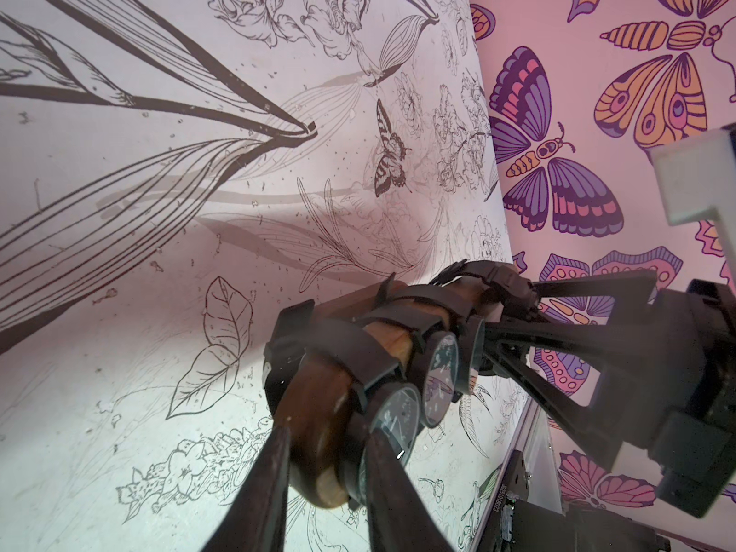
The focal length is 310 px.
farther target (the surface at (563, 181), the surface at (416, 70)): surface at (563, 181)
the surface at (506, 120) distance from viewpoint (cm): 59.7
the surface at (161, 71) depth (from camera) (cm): 14.1
